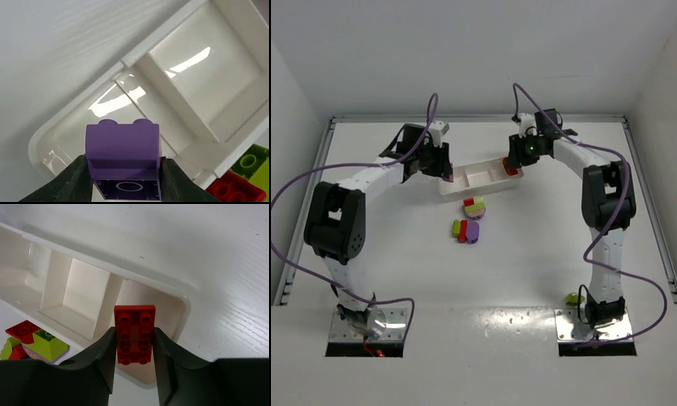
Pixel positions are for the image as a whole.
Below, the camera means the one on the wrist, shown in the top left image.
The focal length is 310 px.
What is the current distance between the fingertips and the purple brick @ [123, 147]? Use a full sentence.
The distance from the fingertips to the purple brick @ [123, 147] is 0.8 in.

